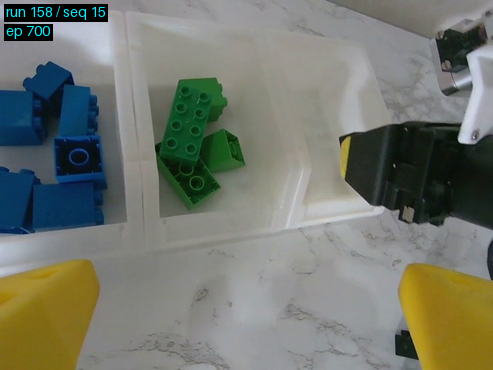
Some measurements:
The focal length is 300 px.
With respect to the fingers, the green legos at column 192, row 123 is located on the left.
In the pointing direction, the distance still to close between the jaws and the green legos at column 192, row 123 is 18 cm.
